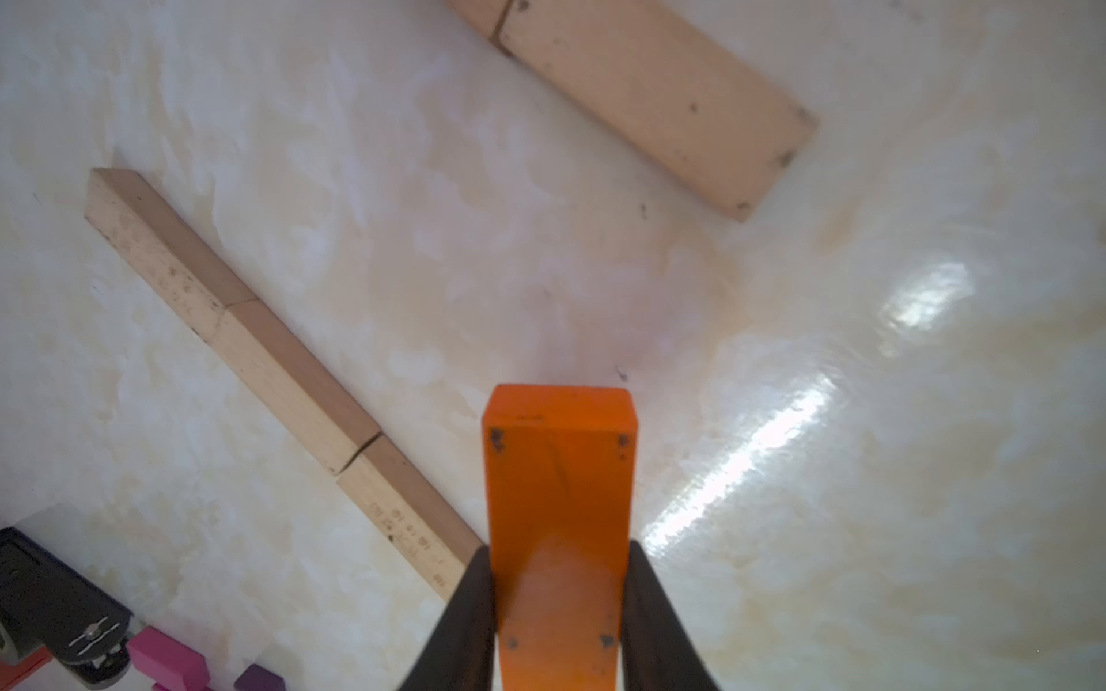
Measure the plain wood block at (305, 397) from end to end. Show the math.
Real span ≈ 7.5 cm
Edges: (225, 312), (356, 451)
Span in the image = √((356 - 225)² + (451 - 312)²) = 191 px
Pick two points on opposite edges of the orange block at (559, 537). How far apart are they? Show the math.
Real span ≈ 2.9 cm
Edges: (491, 537), (628, 537)
Span in the image = 628 - 491 = 137 px
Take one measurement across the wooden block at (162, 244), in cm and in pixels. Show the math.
Real span ≈ 2.8 cm
Edges: (135, 271), (184, 224)
Span in the image = √((184 - 135)² + (271 - 224)²) = 68 px
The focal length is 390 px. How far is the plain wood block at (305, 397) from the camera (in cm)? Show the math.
Depth = focal length · real span / span in the image = 390 · 7.5 / 191 = 15.3 cm
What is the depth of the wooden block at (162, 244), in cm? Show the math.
Depth = focal length · real span / span in the image = 390 · 2.8 / 68 = 16.1 cm
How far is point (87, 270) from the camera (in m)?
0.199
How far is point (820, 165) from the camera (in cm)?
9.9
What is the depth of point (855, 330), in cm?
10.7
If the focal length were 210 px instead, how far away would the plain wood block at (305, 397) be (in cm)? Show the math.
Depth = focal length · real span / span in the image = 210 · 7.5 / 191 = 8.2 cm
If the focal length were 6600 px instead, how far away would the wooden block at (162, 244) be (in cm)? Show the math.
Depth = focal length · real span / span in the image = 6600 · 2.8 / 68 = 271.8 cm
